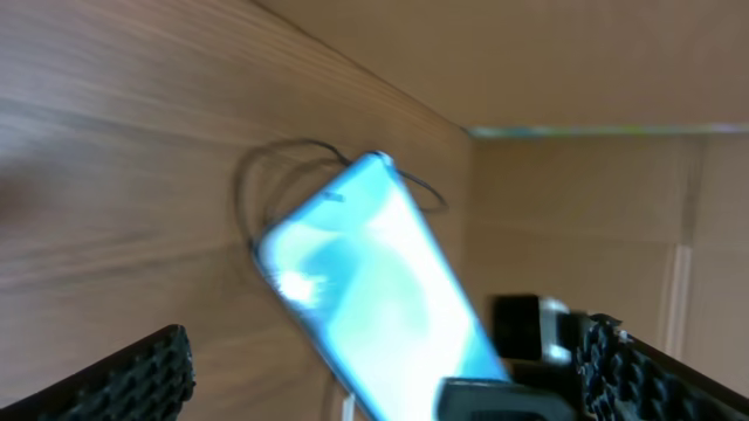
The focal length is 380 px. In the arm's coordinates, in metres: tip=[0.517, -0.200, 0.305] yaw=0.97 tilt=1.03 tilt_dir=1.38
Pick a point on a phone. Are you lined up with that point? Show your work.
Phone: pixel (357, 273)
Going straight down, the gripper lands at: (3, 229)
Gap right in the picture ≈ 0.038 m
Gap up in the picture ≈ 0.005 m (measured in the arm's xy plane; from this camera angle, the point appears below the landing spot)
Picture right, in the arm's axes = (cos(yaw), sin(yaw)) = (cos(0.97), sin(0.97)) = (0.565, 0.825)
Picture up, in the arm's axes = (-sin(yaw), cos(yaw)) = (-0.825, 0.565)
Move = gap right * picture right + gap up * picture up = 0.038 * (0.565, 0.825) + 0.005 * (-0.825, 0.565) = (0.017, 0.034) m
Target = tip + move = (0.517, -0.200) + (0.017, 0.034) = (0.534, -0.166) m
Length of the move = sqrt(0.017^2 + 0.034^2) = 0.038 m
Lined up (within 0.02 m)? 0.038 >= 0.02, so no
